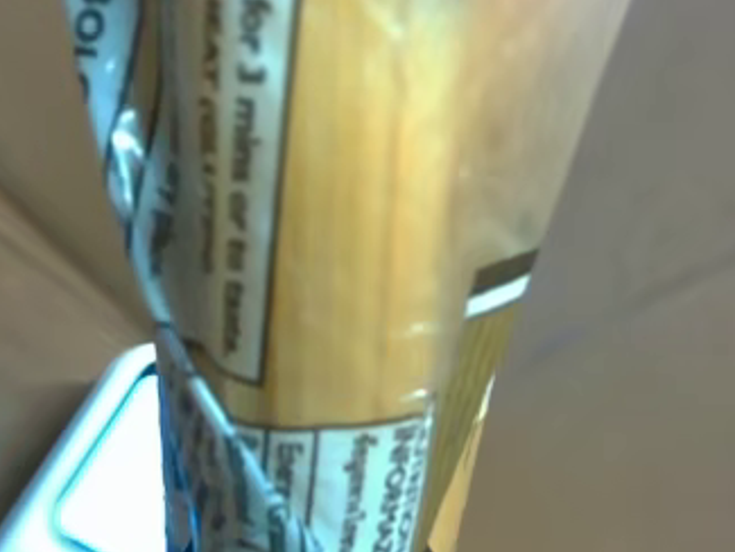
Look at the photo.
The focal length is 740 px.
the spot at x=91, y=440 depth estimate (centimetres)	30.0
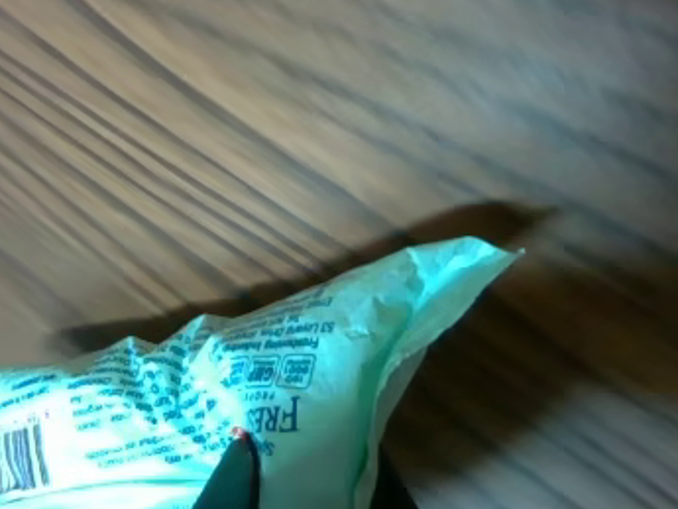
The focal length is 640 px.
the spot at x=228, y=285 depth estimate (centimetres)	12.6
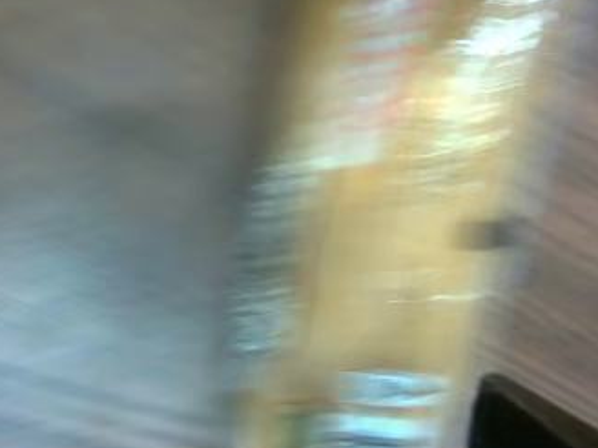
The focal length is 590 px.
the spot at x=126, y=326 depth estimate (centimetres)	20.8
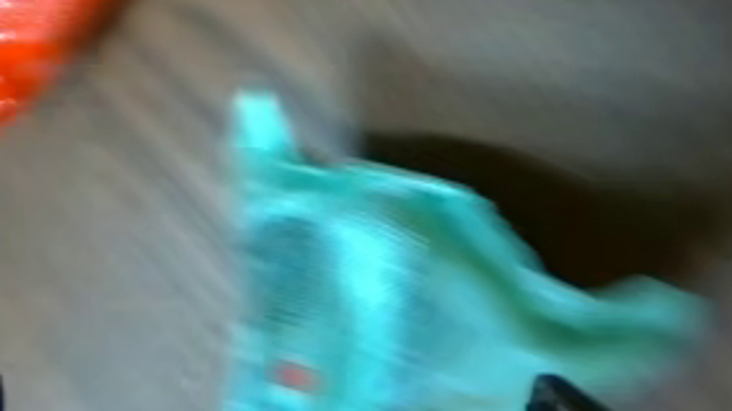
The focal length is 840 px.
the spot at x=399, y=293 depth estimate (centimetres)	13.4
